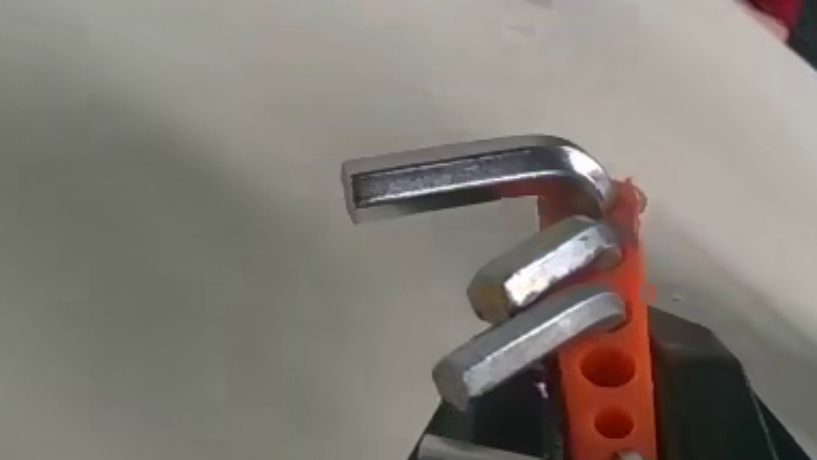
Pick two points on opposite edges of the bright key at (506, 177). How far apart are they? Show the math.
Actual span ≈ 2.5 cm
Endpoints: (342, 182), (607, 174)
Span in the image = √((607 - 342)² + (182 - 174)²) = 265 px
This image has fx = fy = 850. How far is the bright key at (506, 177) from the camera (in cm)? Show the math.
Distance from the camera = focal length · actual span / span in the image = 850 · 2.5 / 265 = 8.0 cm
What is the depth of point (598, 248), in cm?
7.6
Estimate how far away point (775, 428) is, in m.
0.074
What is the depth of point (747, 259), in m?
0.349
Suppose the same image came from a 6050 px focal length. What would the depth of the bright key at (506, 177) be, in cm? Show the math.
Distance from the camera = focal length · actual span / span in the image = 6050 · 2.5 / 265 = 57.1 cm
